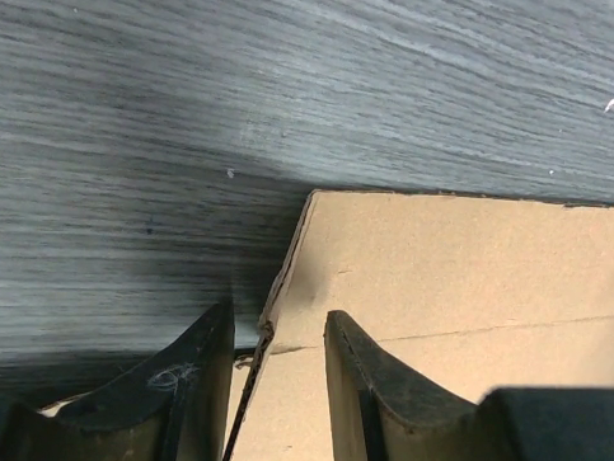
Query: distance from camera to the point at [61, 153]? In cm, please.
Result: Close to 10.6 centimetres.
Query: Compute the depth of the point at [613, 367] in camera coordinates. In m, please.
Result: About 0.288 metres.
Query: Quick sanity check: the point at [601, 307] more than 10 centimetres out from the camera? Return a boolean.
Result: true
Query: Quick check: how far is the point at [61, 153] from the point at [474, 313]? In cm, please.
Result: That's roughly 16.2 centimetres.
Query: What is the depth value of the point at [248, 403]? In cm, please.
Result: About 17.2 centimetres from the camera.
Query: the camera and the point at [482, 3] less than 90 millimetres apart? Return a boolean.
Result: false
